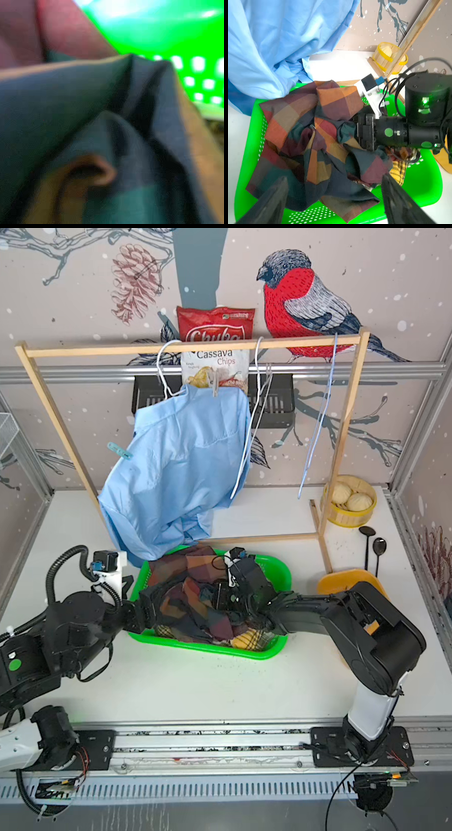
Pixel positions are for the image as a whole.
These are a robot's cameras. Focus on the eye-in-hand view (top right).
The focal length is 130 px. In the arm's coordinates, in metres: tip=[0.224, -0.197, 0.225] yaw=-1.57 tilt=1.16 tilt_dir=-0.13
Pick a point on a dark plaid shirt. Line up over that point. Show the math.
Dark plaid shirt: pixel (309, 136)
Going straight down, the gripper lands at: (311, 197)
Error right in the image ~ -0.012 m
Error up in the image ~ 0.088 m
Image right, in the arm's axes = (cos(yaw), sin(yaw)) = (cos(-1.57), sin(-1.57)) = (0.001, -1.000)
Image up, in the arm's axes = (-sin(yaw), cos(yaw)) = (1.000, 0.001)
Move = error right * image right + error up * image up = -0.012 * (0.001, -1.000) + 0.088 * (1.000, 0.001) = (0.088, 0.012) m
Goal = tip + move = (0.224, -0.197) + (0.088, 0.012) = (0.312, -0.185) m
Distance to move = sqrt(0.088**2 + 0.012**2) = 0.089 m
Lined up already (within 0.02 m)? 0.089 >= 0.02, so no
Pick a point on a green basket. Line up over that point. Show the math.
Green basket: pixel (246, 147)
Going straight down, the gripper lands at: (311, 197)
Error right in the image ~ -0.108 m
Error up in the image ~ 0.062 m
Image right, in the arm's axes = (cos(yaw), sin(yaw)) = (cos(-1.57), sin(-1.57)) = (0.001, -1.000)
Image up, in the arm's axes = (-sin(yaw), cos(yaw)) = (1.000, 0.001)
Move = error right * image right + error up * image up = -0.108 * (0.001, -1.000) + 0.062 * (1.000, 0.001) = (0.062, 0.108) m
Goal = tip + move = (0.224, -0.197) + (0.062, 0.108) = (0.286, -0.089) m
Distance to move = sqrt(0.062**2 + 0.108**2) = 0.125 m
Lined up already (within 0.02 m)? 0.125 >= 0.02, so no
